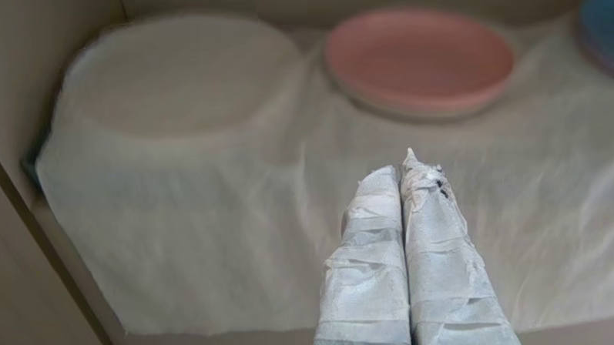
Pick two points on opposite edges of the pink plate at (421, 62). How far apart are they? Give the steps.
True span ≈ 18.2 cm
Edge pixels: (327, 47), (508, 77)
Span in the image = √((508 - 327)² + (77 - 47)²) = 183 px
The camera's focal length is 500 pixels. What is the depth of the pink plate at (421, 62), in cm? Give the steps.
Depth = focal length · true span / span in the image = 500 · 18.2 / 183 = 49.7 cm
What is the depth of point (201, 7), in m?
0.661
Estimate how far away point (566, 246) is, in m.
0.493
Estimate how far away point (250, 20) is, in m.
0.586
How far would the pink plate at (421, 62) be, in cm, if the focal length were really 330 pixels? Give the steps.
Depth = focal length · true span / span in the image = 330 · 18.2 / 183 = 32.8 cm
